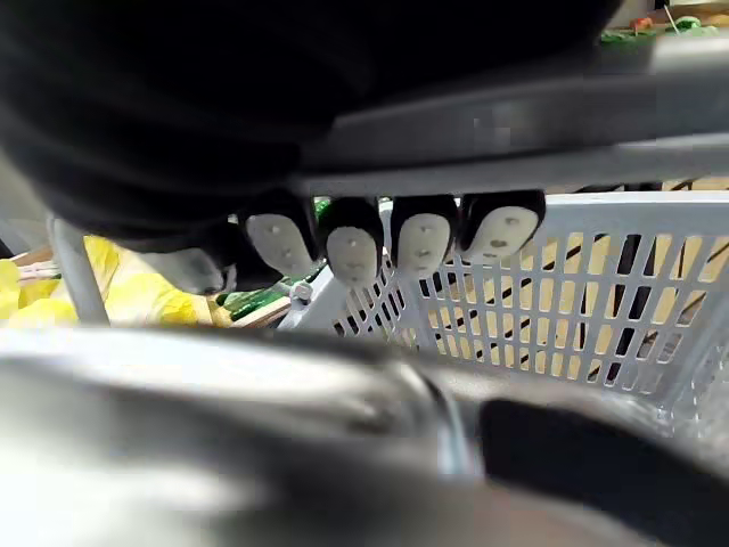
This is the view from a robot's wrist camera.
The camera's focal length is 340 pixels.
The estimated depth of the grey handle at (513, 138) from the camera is 61 mm.
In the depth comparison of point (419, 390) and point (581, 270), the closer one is point (419, 390).
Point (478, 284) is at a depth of 279 mm.
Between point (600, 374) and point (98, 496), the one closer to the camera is point (98, 496).
